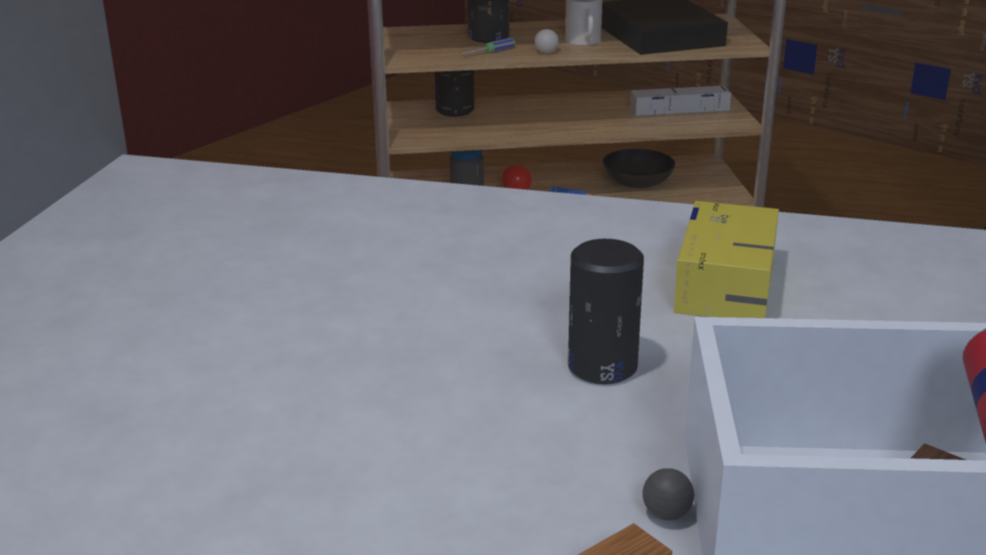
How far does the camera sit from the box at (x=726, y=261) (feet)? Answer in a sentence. The distance between the lens and the box at (x=726, y=261) is 4 ft.
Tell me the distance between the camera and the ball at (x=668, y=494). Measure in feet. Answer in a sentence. The depth of the ball at (x=668, y=494) is 3 ft.
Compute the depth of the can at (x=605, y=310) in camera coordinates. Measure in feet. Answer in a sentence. The can at (x=605, y=310) is at a depth of 3 ft.
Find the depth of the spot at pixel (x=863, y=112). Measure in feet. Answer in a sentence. The image puts the spot at pixel (x=863, y=112) at a depth of 11 ft.
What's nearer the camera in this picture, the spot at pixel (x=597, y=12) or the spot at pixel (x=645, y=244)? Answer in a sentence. Between the spot at pixel (x=597, y=12) and the spot at pixel (x=645, y=244), the one closer to the camera is the spot at pixel (x=645, y=244).
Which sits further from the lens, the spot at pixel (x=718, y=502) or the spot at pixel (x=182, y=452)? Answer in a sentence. Between the spot at pixel (x=182, y=452) and the spot at pixel (x=718, y=502), the more distant from the lens is the spot at pixel (x=182, y=452).
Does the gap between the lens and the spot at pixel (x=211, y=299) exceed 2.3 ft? yes
